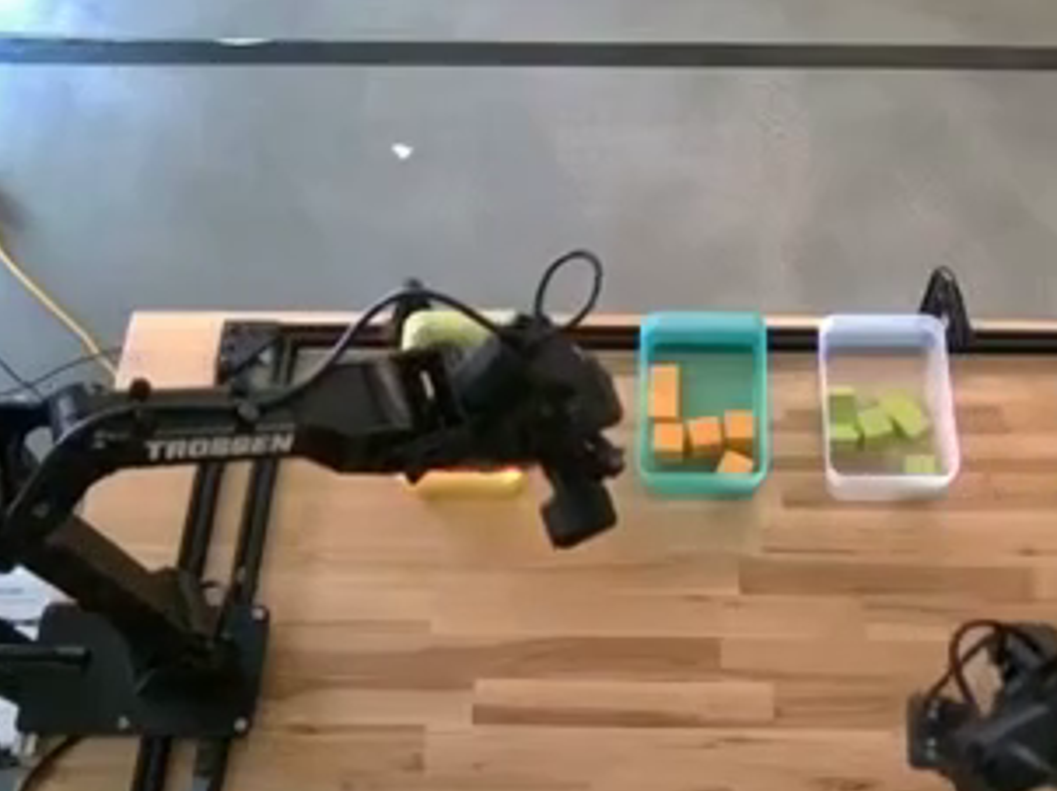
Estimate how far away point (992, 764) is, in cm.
70.0
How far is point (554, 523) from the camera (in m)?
0.902
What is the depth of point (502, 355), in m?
0.762
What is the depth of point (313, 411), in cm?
74.3
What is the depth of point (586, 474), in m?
0.896
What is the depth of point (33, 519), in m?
0.674
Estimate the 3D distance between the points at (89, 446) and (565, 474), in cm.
35.5
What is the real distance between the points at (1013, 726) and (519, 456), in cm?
41.1
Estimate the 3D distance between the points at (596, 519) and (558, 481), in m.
0.050
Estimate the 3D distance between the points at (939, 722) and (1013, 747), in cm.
13.0
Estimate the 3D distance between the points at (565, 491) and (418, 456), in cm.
14.8
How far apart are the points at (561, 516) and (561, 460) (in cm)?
4.7
